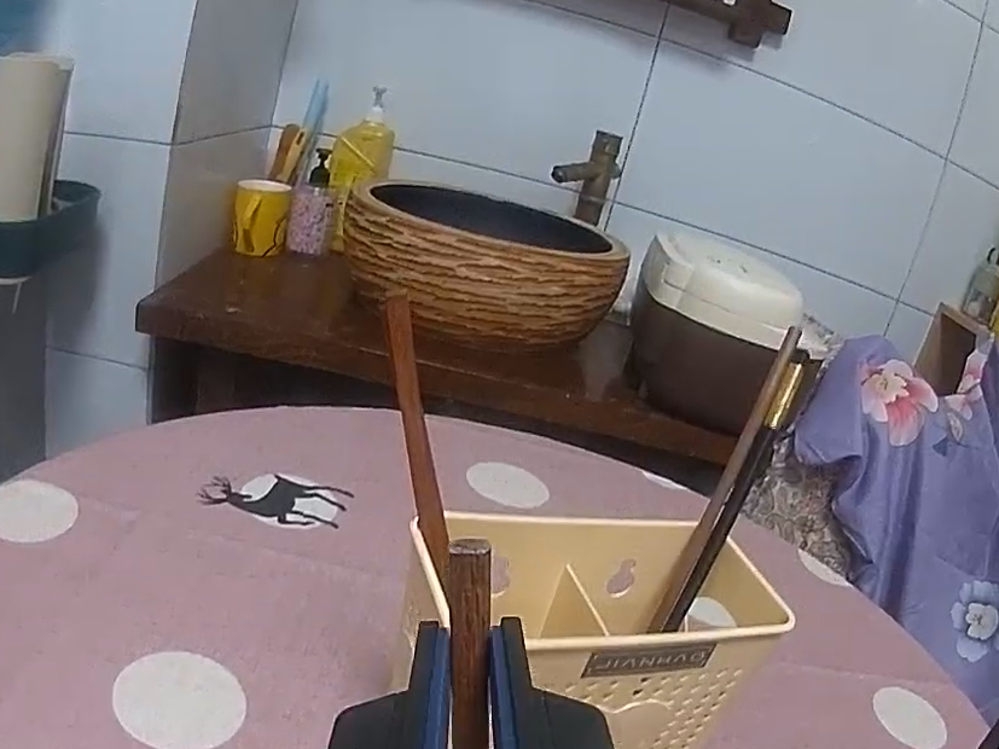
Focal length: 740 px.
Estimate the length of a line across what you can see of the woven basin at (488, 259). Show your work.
Physical size ≈ 34.6 cm
Opposite edges: (342, 238), (612, 306)
Apparent size = √((612 − 342)² + (306 − 238)²) = 278 px
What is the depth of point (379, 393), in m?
0.884
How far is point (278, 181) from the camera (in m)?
1.114
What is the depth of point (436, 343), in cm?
87.1
